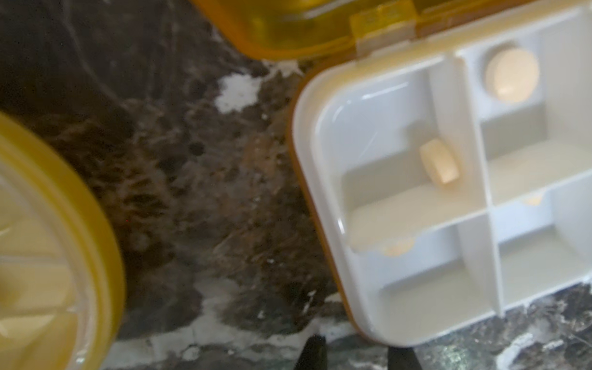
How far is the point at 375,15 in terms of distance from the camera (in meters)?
0.065

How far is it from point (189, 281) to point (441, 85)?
3.03 inches

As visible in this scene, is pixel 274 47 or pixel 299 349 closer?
pixel 274 47

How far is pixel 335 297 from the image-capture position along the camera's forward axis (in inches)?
3.67

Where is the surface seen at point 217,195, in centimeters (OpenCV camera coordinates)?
(-1.8, 0.2, 8.3)

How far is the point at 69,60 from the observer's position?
7.5 centimetres

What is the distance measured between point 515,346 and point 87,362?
11.8 cm

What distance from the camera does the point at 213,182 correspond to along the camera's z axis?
8.3 centimetres

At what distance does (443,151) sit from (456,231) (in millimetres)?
24

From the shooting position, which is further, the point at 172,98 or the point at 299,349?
the point at 299,349

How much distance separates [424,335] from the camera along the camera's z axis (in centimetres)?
8.2

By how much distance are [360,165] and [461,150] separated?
0.023 m

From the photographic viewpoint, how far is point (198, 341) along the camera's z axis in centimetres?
9.8

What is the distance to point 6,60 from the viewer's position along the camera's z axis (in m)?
0.075

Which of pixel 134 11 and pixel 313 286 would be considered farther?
pixel 313 286

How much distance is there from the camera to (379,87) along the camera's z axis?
7.0cm

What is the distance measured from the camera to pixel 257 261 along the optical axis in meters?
0.089

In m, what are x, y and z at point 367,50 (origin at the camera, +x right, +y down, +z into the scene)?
(0.015, -0.025, 0.063)

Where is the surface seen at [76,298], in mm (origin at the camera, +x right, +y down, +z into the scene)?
(-41, 20, 72)

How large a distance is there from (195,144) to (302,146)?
2.8cm
